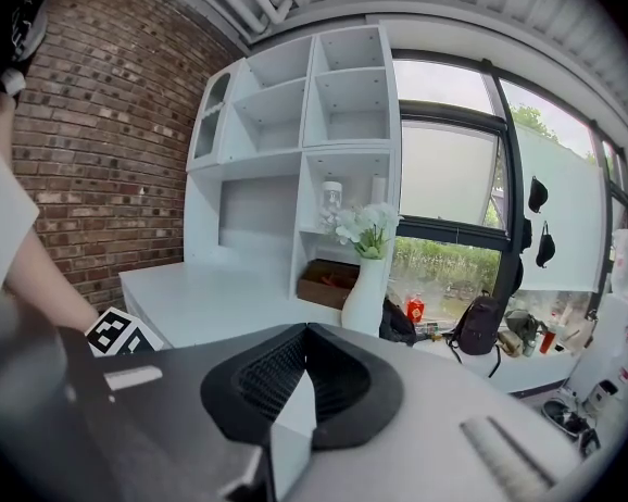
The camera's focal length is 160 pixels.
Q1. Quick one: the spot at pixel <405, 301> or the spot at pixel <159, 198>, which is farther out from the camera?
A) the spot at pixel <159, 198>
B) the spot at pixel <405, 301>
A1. B) the spot at pixel <405, 301>

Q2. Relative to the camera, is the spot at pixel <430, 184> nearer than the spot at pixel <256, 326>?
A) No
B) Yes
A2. A) No

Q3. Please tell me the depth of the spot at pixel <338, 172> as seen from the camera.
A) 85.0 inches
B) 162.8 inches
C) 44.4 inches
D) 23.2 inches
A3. D) 23.2 inches

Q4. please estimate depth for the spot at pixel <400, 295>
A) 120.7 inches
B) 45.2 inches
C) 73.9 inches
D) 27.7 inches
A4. B) 45.2 inches

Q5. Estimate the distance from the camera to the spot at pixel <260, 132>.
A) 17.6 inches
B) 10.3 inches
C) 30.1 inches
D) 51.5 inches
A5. C) 30.1 inches

